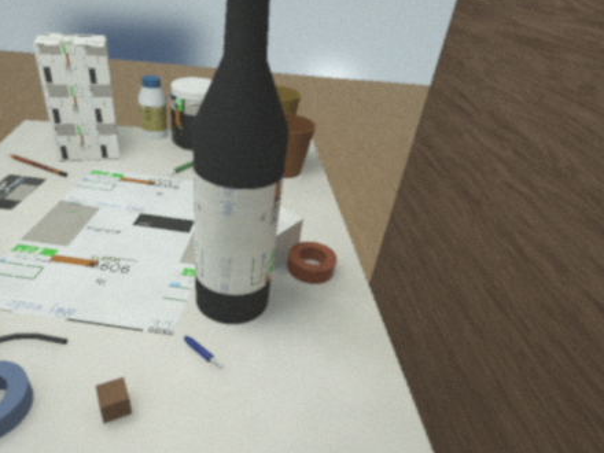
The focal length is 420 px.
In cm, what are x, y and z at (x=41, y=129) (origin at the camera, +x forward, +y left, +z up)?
(70.9, 45.2, 16.7)

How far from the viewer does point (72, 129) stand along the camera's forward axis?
1.988 feet

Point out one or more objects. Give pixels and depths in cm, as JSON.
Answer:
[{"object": "box", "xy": [78, 95], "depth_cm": 58.5}, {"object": "card", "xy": [8, 192], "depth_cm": 53.6}, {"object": "bottle", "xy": [153, 109], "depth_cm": 70.3}]

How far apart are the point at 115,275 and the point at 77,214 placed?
13.5 centimetres

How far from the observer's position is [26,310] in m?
0.380

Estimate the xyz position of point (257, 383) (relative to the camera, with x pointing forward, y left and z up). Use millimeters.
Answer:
(353, 39, -135)

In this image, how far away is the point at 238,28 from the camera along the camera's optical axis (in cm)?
28.3

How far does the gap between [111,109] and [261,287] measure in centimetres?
39.7

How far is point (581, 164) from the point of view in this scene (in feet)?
1.557

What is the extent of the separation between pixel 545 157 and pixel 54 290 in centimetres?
56.9

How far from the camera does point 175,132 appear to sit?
702 millimetres

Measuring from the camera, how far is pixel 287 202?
61.5 cm

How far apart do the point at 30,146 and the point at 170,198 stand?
27.6cm

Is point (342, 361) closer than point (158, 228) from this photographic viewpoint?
Yes

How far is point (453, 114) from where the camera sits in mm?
733

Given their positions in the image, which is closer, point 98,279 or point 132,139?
point 98,279

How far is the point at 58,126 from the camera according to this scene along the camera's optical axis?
59.7 centimetres

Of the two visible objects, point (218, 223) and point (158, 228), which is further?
point (158, 228)
